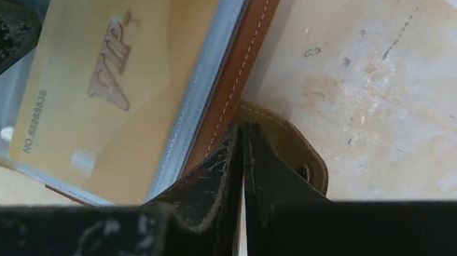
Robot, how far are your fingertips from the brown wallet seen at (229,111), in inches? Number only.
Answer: 0.4
